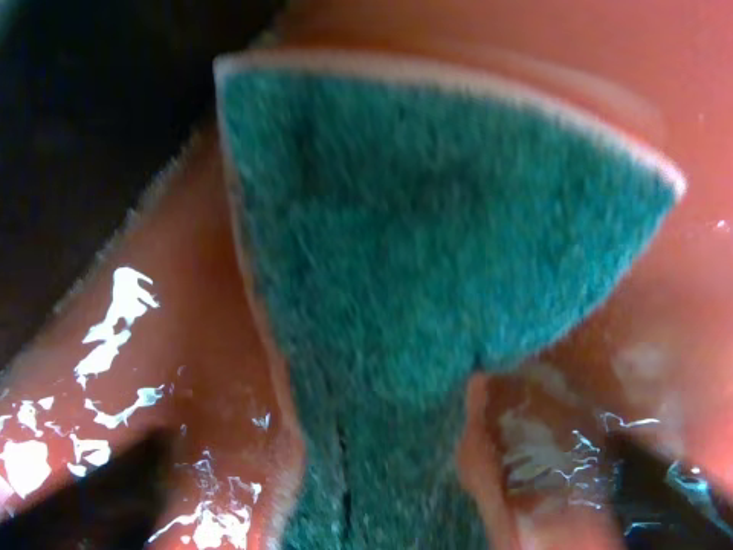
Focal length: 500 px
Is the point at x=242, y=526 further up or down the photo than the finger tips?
down

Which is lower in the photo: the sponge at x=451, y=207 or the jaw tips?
the jaw tips

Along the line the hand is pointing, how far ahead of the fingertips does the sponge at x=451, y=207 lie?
0.5 inches

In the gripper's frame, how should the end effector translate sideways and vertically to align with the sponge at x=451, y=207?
right: 0.5 inches and up: 1.8 inches

